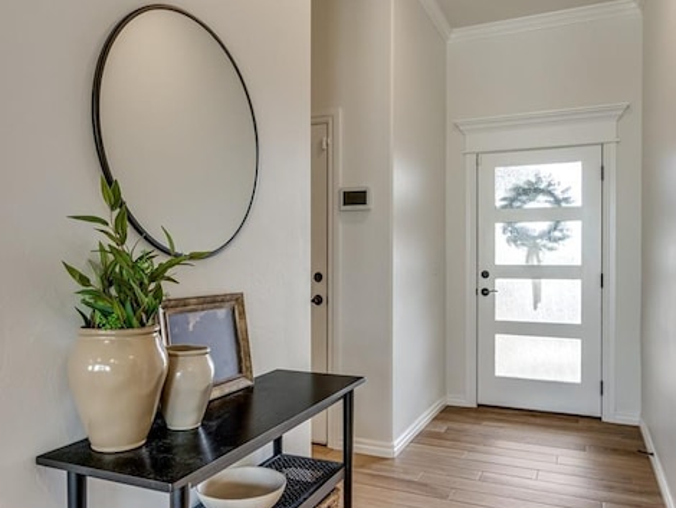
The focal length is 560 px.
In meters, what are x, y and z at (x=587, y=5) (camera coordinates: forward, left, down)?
(3.93, -1.72, -1.71)

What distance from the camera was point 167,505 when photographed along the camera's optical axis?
1.48 metres

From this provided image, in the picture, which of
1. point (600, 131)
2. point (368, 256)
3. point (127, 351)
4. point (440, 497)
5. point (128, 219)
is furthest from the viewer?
point (600, 131)

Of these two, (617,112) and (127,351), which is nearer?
(127,351)

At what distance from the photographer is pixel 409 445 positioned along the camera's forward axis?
342 cm

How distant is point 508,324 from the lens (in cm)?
419

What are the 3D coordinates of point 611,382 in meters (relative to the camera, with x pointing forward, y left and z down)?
(3.91, -1.92, 0.90)

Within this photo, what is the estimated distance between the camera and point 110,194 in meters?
1.24

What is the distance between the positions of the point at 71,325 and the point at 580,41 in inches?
157

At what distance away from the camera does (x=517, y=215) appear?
4176 millimetres

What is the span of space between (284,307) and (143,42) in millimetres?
1011

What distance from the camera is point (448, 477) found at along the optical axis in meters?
2.92

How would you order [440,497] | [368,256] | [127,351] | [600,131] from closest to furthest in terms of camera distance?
[127,351] < [440,497] < [368,256] < [600,131]

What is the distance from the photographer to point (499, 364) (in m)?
4.23

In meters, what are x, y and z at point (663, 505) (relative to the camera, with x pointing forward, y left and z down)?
(2.56, -1.51, 1.17)

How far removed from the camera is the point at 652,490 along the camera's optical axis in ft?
9.01

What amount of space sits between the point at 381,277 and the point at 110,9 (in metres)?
2.20

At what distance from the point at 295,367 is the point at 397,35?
7.06 feet

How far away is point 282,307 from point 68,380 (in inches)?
37.9

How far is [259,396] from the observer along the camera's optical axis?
1659mm

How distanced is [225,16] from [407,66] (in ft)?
6.44

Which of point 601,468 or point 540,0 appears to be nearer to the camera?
point 601,468
